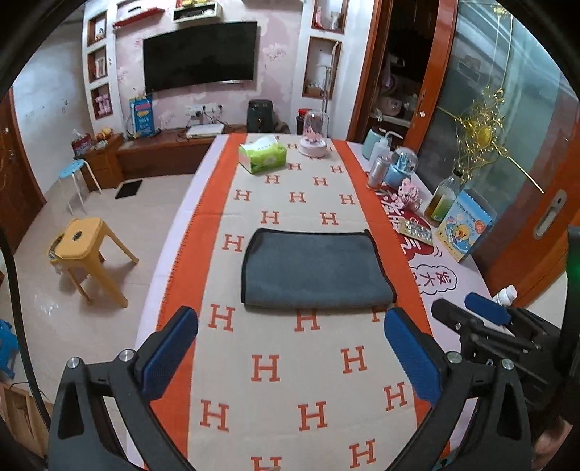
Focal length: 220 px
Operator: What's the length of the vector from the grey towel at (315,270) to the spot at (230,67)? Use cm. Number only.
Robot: 200.3
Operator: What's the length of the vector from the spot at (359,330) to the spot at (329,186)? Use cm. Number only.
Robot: 44.7
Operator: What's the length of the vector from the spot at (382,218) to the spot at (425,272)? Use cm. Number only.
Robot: 19.9
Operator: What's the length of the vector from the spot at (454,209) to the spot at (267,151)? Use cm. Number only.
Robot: 59.0
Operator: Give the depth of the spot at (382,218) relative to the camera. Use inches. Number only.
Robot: 23.4
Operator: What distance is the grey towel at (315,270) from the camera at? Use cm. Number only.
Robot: 44.4
